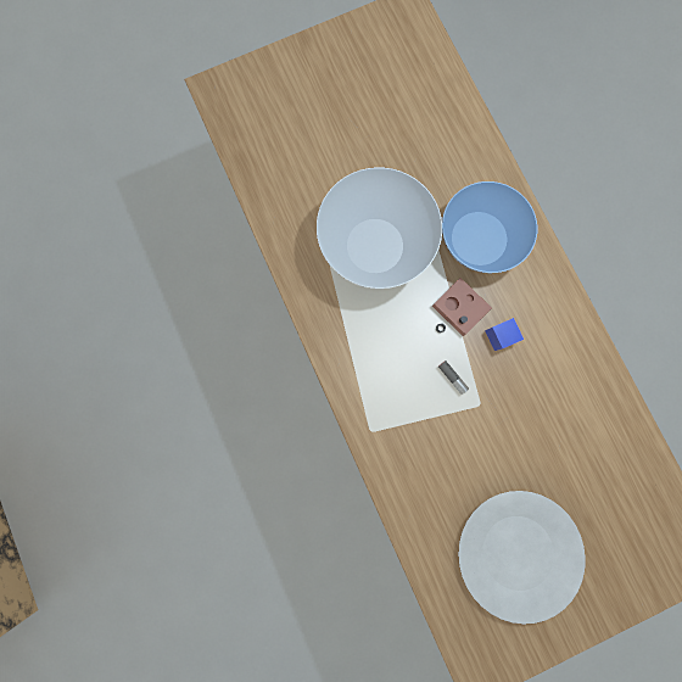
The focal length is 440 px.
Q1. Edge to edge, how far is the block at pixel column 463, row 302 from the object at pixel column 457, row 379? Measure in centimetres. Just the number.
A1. 6

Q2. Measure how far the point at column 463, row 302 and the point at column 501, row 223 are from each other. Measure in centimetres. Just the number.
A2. 17

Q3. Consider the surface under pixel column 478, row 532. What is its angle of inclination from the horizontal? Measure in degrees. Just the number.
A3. 20

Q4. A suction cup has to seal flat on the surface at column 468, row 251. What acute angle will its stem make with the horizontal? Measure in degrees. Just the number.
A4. 89

